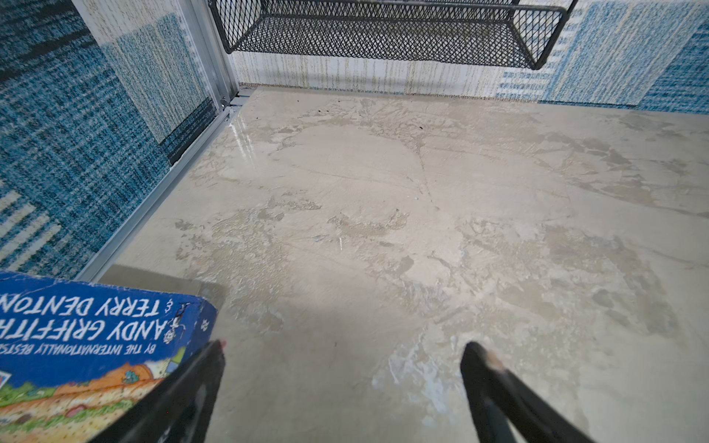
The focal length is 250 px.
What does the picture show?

A gripper's dark fingers over a mostly bare, pale marbled surface, with a blue book at the lower left, a black wire mesh basket at the top and blue-and-white woven material around the edges.

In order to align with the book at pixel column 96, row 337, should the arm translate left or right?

Left.

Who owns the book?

Can't tell from the photo.

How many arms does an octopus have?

Eight

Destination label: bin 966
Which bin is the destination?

Bin 966

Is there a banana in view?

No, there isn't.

